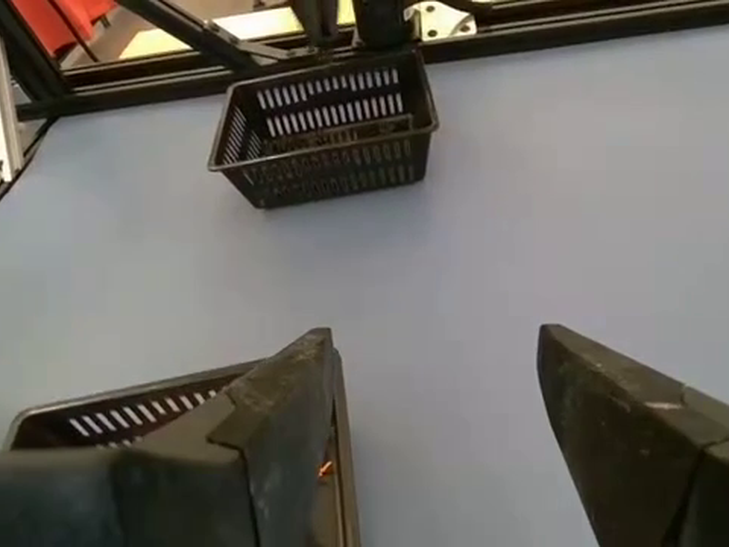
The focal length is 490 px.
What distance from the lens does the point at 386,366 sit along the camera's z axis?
0.270 meters

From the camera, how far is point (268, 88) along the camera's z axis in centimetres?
39.6

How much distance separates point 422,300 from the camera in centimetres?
29.3

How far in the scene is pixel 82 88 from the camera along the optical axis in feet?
1.753

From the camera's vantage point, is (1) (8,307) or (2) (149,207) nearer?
(1) (8,307)

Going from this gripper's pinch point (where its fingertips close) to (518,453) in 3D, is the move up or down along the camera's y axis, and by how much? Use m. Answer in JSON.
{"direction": "down", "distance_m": 0.066}

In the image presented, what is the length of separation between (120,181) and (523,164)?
1.111 ft

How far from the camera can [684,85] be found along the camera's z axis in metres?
0.370

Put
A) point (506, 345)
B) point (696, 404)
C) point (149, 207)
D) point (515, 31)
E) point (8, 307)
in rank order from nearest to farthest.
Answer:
point (696, 404) < point (506, 345) < point (8, 307) < point (149, 207) < point (515, 31)

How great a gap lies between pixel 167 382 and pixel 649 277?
259 millimetres

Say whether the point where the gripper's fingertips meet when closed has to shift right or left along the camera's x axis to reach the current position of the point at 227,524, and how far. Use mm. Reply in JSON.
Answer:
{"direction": "left", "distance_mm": 30}

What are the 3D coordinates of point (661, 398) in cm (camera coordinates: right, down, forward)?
(4.3, 1.8, 6.9)

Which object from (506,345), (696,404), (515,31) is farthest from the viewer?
(515,31)

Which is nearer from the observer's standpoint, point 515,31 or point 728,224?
point 728,224

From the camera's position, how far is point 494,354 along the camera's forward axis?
26.2 centimetres

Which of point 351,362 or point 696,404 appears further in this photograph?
point 351,362

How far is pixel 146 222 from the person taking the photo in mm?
393

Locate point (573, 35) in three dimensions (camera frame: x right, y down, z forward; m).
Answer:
(0.189, -0.215, 0.433)

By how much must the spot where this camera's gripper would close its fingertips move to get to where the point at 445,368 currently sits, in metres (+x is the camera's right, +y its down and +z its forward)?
(0.028, 0.032, 0.154)

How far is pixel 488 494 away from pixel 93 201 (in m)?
0.388

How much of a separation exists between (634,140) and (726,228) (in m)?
0.095

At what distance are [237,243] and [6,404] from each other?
0.170 metres

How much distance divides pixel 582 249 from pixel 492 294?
0.207 ft

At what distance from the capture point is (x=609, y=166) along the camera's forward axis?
33.2cm

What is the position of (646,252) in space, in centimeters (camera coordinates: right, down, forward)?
(16.6, -1.2, 28.2)

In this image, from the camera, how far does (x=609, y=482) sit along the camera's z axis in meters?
0.077

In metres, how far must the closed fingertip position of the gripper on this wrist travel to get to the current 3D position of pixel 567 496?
0.150
